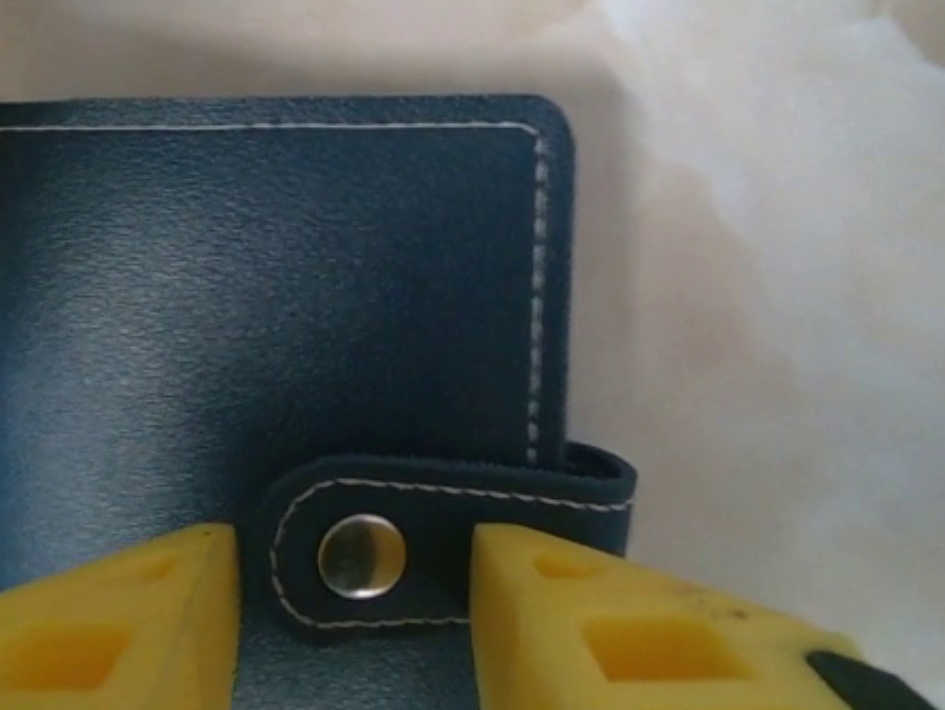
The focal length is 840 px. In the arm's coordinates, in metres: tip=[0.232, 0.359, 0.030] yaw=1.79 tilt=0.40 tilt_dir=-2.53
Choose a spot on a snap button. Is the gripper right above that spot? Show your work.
Snap button: at (355, 553)
Where the gripper would land: (356, 565)
Error right in the image: about -0.001 m
Error up in the image: about 0.002 m
Image right, in the arm's axes = (cos(yaw), sin(yaw)) = (cos(1.79), sin(1.79)) = (-0.217, 0.976)
Image up, in the arm's axes = (-sin(yaw), cos(yaw)) = (-0.976, -0.217)
Move = error right * image right + error up * image up = -0.001 * (-0.217, 0.976) + 0.002 * (-0.976, -0.217) = (-0.002, -0.001) m
New position = tip + move = (0.232, 0.359) + (-0.002, -0.001) = (0.230, 0.358) m
Distance to move = sqrt((-0.002)^2 + (-0.001)^2) = 0.002 m
Lined up (within 0.02 m)? 0.002 < 0.02, so yes
